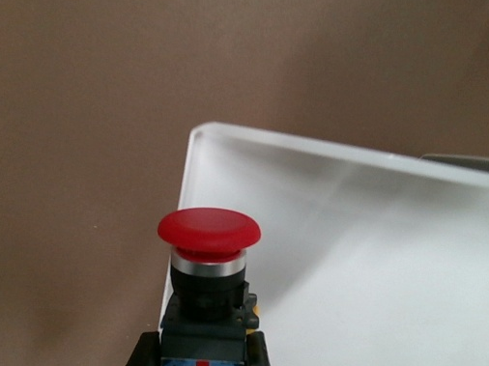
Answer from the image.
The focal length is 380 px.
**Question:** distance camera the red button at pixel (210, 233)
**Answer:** It's roughly 13.4 cm from the lens.

